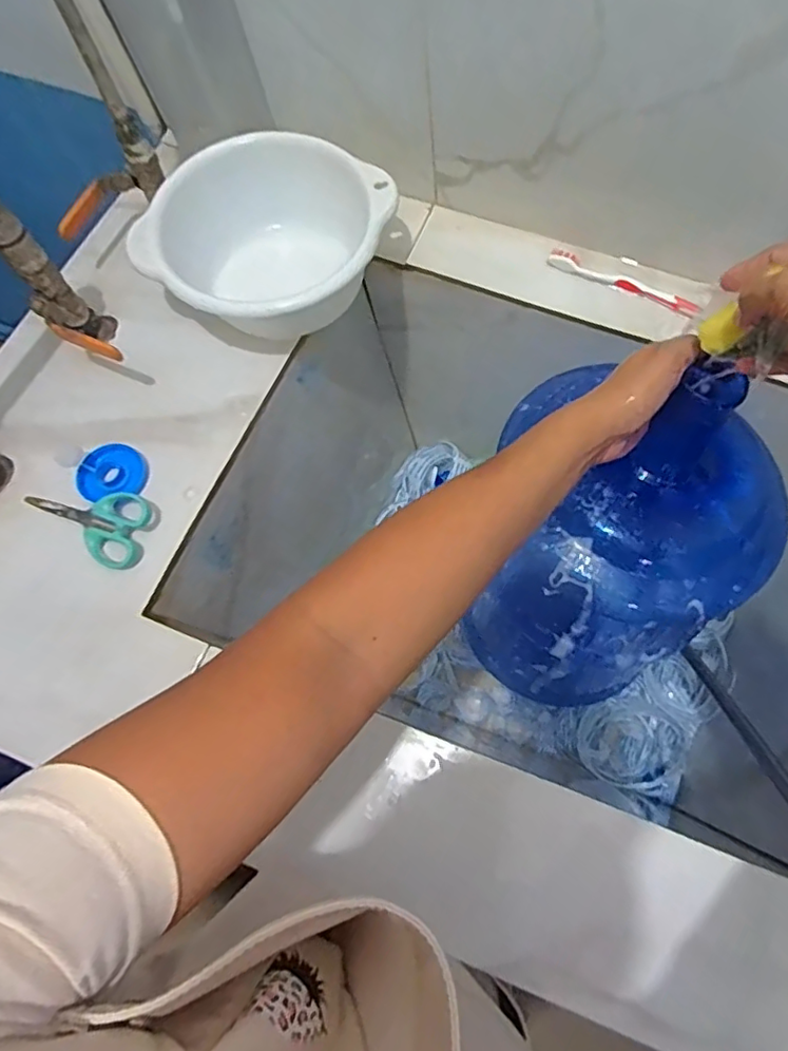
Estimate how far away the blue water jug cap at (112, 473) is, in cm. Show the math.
Edge pixels: (75, 472), (149, 472)
Actual size ≈ 6.5 cm
Size in the image = 149 - 75 = 74 px
Focal length ≈ 600 px
Depth = focal length * actual size / size in the image = 600 * 6.5 / 74 = 52.7 cm
